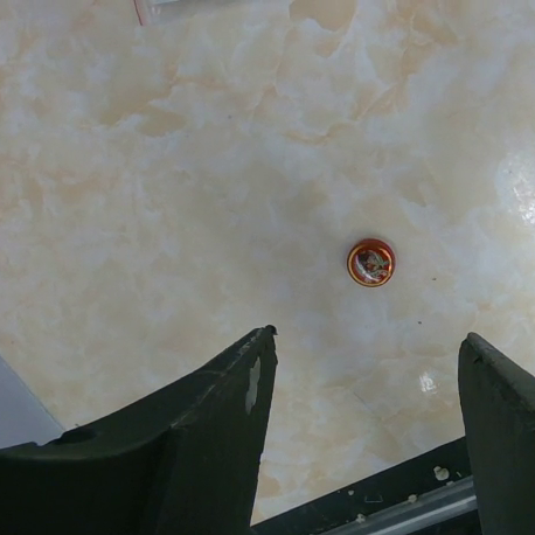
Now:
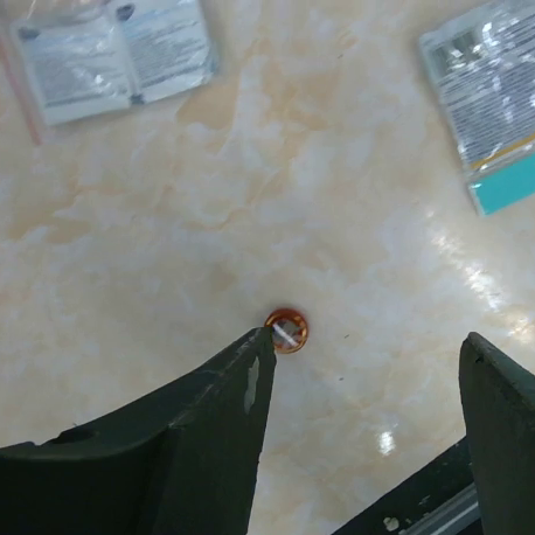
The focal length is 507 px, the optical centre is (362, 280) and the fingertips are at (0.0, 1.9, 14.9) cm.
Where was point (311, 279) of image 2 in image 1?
[407, 213]
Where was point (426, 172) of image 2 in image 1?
out of view
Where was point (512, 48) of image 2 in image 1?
out of view
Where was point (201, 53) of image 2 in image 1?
out of view
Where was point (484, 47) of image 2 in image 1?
out of view
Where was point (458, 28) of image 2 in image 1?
out of view
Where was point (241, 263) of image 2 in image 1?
[335, 183]
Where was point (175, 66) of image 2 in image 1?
out of view
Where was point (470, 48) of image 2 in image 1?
out of view
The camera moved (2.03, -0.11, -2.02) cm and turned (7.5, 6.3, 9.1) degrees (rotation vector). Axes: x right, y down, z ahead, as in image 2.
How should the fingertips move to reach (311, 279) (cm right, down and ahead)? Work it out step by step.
In image 1: (407, 213)
Lens distortion: small
Without the rotation = (407, 213) rotated by (-7.5, -6.3, -9.1) degrees = (345, 278)
Disparity in x = 345 - 311 = 34 px
Pixels from centre = 345 - 362 = -17 px
Depth = (focal length × move right - pixels from centre × move ahead) / disparity = (507 × 2.03 - (-17) × (-2.02)) / 34 = (1029.21 - 34.34) / 34 = 994.87 / 34 = 29.3 cm
Right of the camera = (x - centre x) × depth / focal length = (311 - 362) × 29.3 / 507 = -2.9 cm
Down from the camera = (y - centre y) × depth / focal length = (279 - 280) × 29.3 / 507 = -0.1 cm
Offset = (right, down, depth) - fingertips = (-2.9, -0.1, 29.3) - (0.0, 1.9, 14.9) = (-2.9, -2.0, 14.4) cm
Is that point where the fingertips would close? no
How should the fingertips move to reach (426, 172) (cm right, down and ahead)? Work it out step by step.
In image 1: out of view, so can't triangulate
Depth by eye ≈ 27.3 cm
Right of the camera = (x - centre x) × depth / focal length = (426 - 362) × 27.3 / 507 = 3.4 cm
Down from the camera = (y - centre y) × depth / focal length = (172 - 280) × 27.3 / 507 = -5.8 cm
Offset = (right, down, depth) - fingertips = (3.4, -5.8, 27.3) - (0.0, 1.9, 14.9) = (3.4, -7.7, 12.4) cm
Is that point where the fingertips would close? no
